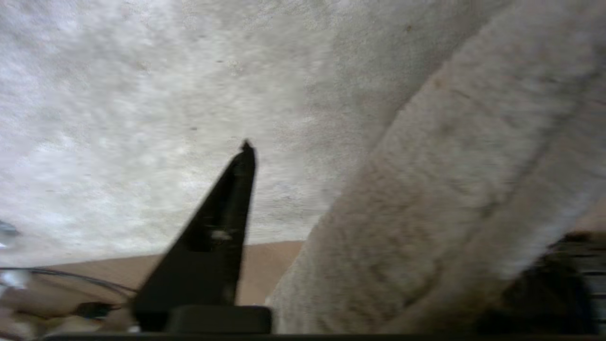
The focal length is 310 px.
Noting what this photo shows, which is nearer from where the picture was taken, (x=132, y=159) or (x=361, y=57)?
(x=361, y=57)

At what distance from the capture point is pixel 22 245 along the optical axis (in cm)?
64.9

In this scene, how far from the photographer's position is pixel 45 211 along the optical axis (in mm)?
527

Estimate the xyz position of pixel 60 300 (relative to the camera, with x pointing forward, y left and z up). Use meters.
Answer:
(1.007, 0.789, -0.416)

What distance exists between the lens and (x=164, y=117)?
329mm

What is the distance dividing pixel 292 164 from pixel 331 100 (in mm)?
100

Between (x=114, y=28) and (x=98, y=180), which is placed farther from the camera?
(x=98, y=180)

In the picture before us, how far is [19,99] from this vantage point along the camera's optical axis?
1.095 feet

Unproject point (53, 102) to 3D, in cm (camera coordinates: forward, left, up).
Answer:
(33.1, 26.7, 7.8)

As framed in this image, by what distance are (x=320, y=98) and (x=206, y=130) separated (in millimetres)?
134

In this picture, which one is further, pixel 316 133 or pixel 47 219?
pixel 47 219

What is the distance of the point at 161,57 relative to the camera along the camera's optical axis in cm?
27.4

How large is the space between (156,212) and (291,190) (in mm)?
233

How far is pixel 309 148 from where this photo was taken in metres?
0.338

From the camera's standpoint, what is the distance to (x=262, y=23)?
24.2 centimetres

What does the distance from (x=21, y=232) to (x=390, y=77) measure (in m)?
0.739

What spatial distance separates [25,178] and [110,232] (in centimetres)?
15.6

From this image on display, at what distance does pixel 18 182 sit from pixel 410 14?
0.575 metres

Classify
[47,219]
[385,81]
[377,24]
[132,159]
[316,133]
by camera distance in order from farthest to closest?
[47,219] → [132,159] → [316,133] → [385,81] → [377,24]

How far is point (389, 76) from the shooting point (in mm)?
265

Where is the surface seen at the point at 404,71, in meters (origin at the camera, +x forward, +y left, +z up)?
(0.260, -0.088, 0.087)

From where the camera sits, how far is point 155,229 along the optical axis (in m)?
0.529

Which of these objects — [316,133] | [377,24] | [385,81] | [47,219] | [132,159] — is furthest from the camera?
[47,219]
